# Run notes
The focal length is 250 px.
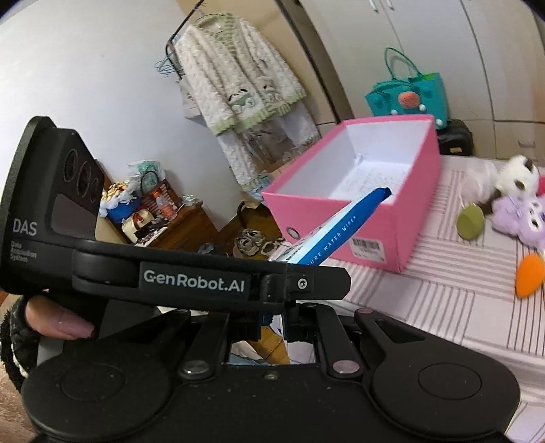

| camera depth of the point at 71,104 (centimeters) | 102.4 |
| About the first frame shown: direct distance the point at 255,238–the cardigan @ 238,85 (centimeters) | 96.0 |
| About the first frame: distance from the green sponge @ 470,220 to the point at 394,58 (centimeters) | 95.7 |
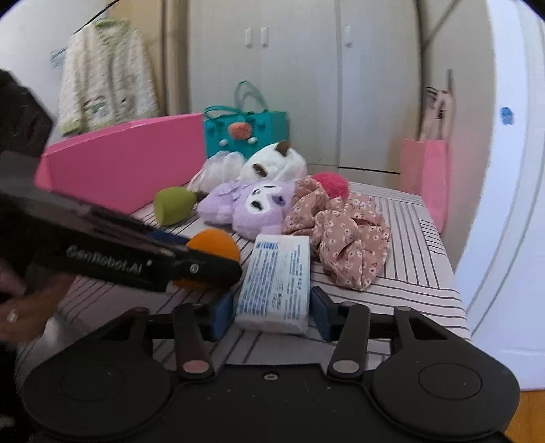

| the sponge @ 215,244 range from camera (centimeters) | 17.4 |
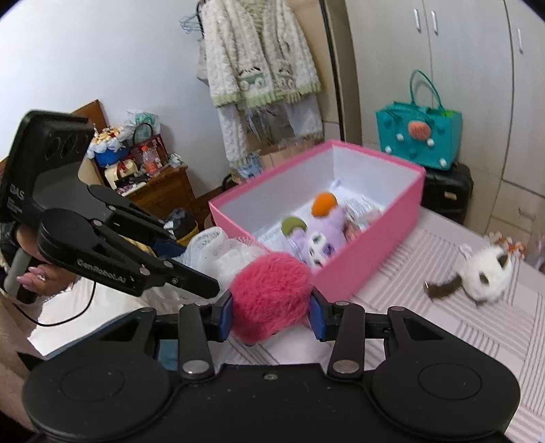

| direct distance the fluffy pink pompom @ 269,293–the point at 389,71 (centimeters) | 111.6 |
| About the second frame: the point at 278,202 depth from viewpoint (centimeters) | 24.3 |
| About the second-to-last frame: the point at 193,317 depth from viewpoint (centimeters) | 8.6 |
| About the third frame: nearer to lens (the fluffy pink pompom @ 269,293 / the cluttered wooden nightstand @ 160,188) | fluffy pink pompom |
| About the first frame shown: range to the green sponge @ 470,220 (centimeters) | 24.8 |
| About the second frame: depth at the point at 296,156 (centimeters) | 30.2 |
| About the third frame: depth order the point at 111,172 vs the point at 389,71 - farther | point at 111,172 |
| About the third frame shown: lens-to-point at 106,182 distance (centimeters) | 121.2 |
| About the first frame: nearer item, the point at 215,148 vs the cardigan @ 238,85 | cardigan @ 238,85 |
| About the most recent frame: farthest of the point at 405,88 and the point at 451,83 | point at 405,88 |
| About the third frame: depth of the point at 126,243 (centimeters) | 16.0 |
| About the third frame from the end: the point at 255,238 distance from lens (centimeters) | 167.5 |
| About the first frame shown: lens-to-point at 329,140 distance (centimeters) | 46.7 |
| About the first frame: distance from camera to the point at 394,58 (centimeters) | 78.6 |
